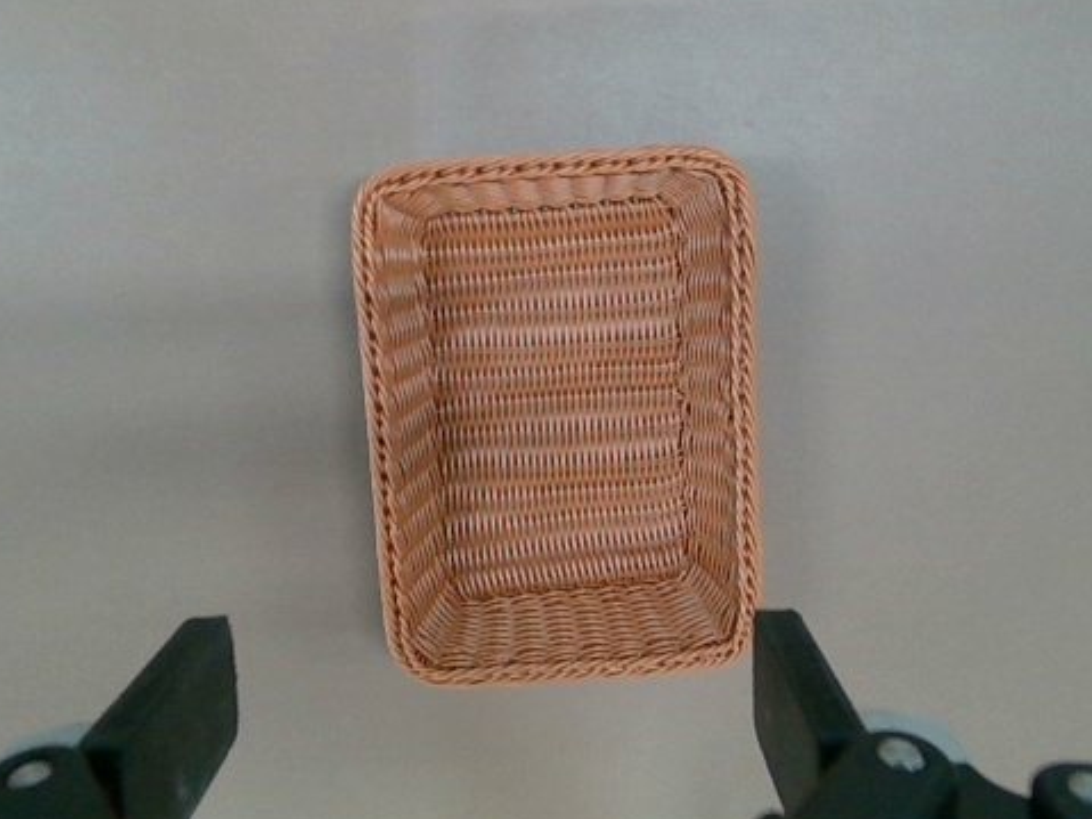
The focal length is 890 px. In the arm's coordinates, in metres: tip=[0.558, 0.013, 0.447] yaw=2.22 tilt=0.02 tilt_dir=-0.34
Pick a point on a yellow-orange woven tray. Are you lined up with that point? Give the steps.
Yellow-orange woven tray: pixel (555, 302)
Spot straight below the gripper: (540, 313)
Offset right in the picture ≈ 0.010 m
Offset up in the picture ≈ 0.007 m
Picture right, in the arm's axes = (cos(yaw), sin(yaw)) = (cos(2.22), sin(2.22)) = (-0.605, 0.797)
Picture up, in the arm's axes = (-sin(yaw), cos(yaw)) = (-0.797, -0.605)
Move = offset right × picture right + offset up × picture up = 0.010 × (-0.605, 0.797) + 0.007 × (-0.797, -0.605) = (-0.012, 0.004) m
Goal = tip + move = (0.558, 0.013) + (-0.012, 0.004) = (0.546, 0.017) m
Distance to move = √((-0.012)² + 0.004²) = 0.013 m
Lined up (within 0.02 m)? 0.013 < 0.02, so yes
